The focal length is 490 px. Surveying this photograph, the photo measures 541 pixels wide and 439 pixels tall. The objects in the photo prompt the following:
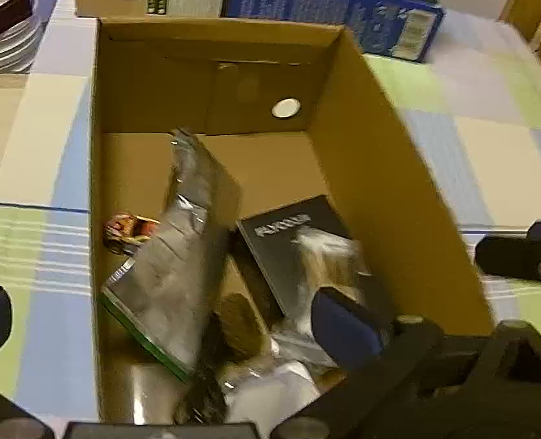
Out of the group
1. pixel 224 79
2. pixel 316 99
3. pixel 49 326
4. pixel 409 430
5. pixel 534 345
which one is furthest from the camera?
pixel 316 99

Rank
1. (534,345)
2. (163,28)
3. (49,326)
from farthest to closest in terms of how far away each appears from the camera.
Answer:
1. (163,28)
2. (49,326)
3. (534,345)

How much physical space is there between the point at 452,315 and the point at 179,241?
0.587 feet

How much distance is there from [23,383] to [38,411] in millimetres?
23

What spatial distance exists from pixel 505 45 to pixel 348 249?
651 millimetres

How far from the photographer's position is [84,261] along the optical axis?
35.6cm

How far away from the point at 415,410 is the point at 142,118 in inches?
15.88

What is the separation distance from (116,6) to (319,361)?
0.464 meters

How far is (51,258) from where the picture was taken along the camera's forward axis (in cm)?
35.0

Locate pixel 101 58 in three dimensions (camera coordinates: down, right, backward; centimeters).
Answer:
(-12.9, -13.3, -35.7)

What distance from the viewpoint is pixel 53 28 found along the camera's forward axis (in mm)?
506

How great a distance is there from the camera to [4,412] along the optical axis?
0.060 m

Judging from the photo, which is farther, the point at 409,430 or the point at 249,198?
the point at 249,198

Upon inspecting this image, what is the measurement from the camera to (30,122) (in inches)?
16.50

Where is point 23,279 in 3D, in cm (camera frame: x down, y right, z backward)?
(5.0, -18.5, -33.4)

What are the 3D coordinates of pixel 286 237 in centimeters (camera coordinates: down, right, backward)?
(1.3, 1.2, -35.8)

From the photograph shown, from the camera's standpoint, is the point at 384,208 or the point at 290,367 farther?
the point at 384,208

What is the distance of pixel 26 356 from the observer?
11.83 inches

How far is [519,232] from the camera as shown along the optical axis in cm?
49.7

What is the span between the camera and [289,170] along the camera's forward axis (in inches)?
18.13

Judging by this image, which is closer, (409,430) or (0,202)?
(409,430)

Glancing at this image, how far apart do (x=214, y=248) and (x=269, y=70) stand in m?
0.172

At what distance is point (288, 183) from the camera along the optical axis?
450 mm
